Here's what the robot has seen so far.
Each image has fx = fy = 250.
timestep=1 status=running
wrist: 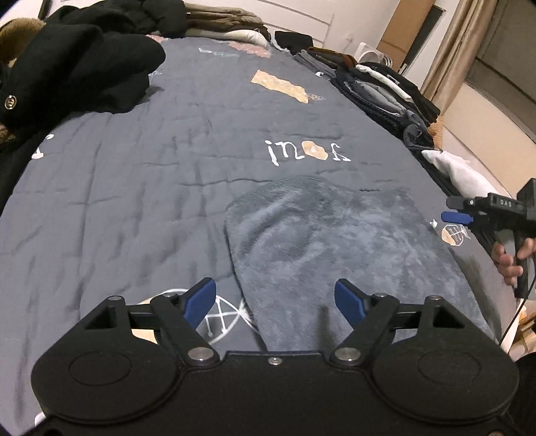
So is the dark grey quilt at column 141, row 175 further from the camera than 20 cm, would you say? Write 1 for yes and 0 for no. 1
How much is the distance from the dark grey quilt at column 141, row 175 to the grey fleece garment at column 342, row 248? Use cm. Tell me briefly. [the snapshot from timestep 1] I'd say 24.7 cm.
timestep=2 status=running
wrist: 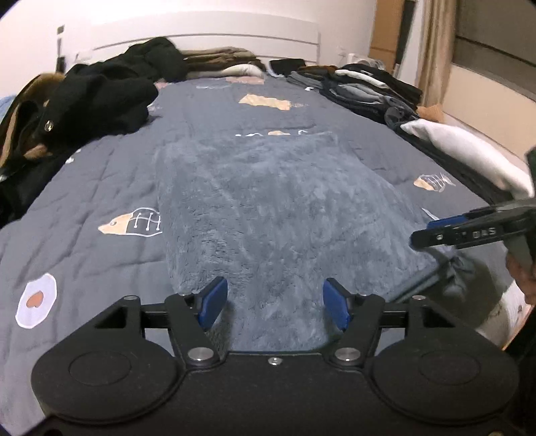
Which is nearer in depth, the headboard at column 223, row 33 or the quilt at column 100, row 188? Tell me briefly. The quilt is in front.
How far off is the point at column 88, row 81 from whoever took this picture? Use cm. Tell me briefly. That's 37.9 cm.
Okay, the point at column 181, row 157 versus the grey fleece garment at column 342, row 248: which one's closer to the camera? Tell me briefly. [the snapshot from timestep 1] The grey fleece garment at column 342, row 248, by the look of it.
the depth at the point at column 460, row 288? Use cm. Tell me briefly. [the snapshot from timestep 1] Around 27.9 cm.
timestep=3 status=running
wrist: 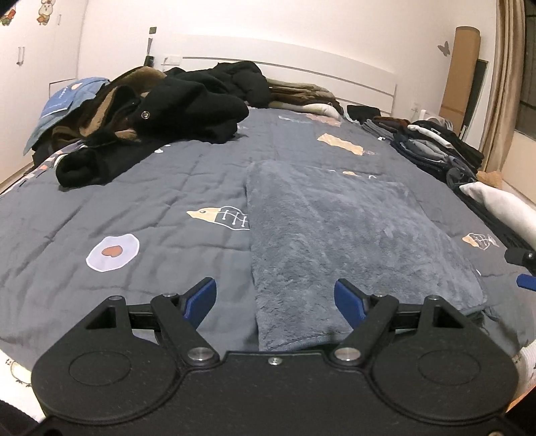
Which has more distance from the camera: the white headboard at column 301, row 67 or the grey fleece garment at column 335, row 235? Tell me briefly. The farther one is the white headboard.
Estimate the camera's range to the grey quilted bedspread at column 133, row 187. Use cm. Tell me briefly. I'd estimate 37.4 cm.
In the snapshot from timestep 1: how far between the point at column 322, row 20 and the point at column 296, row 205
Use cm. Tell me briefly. Around 186.3 cm, point to point.
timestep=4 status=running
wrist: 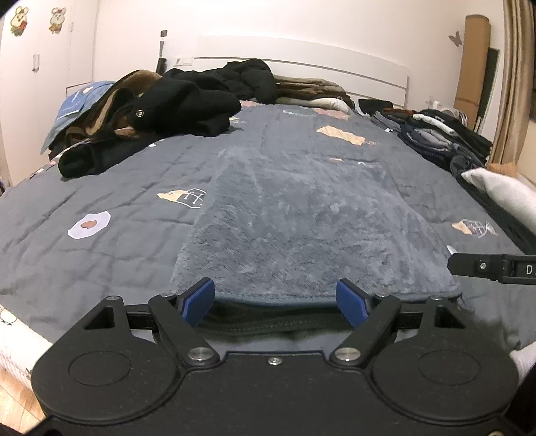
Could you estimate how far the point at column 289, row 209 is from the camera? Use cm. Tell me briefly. I'd say 28.8 cm.
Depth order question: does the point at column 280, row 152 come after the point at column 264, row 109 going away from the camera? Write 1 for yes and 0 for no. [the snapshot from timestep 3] 0
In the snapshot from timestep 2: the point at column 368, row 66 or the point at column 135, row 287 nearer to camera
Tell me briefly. The nearer one is the point at column 135, row 287.
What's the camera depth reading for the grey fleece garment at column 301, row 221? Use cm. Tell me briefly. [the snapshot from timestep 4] That's 27.2 cm.
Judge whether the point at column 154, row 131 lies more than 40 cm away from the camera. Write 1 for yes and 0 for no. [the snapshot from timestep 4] 1
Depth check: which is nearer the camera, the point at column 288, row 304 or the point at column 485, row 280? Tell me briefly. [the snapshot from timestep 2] The point at column 288, row 304 is closer.
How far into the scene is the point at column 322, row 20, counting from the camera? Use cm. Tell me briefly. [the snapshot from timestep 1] That's 136.7 cm.
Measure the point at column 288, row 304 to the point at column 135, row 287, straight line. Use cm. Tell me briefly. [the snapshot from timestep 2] 14.6 cm
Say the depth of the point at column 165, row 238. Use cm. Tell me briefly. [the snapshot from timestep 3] Approximately 28.5 cm.
